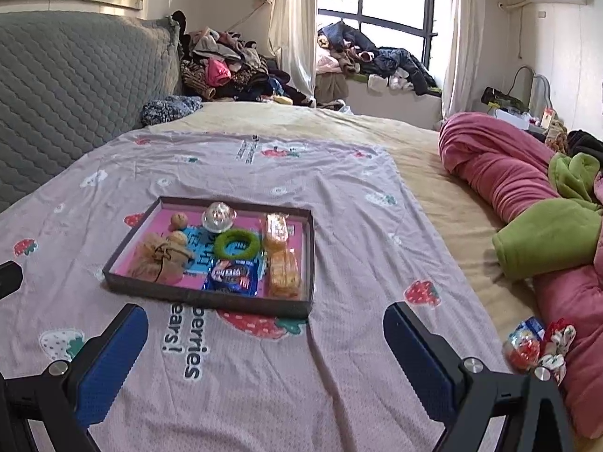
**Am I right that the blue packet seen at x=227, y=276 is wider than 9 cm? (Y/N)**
N

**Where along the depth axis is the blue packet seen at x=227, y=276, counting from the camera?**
Maybe 380 mm.

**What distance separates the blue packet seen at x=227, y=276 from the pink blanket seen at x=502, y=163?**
About 768 mm.

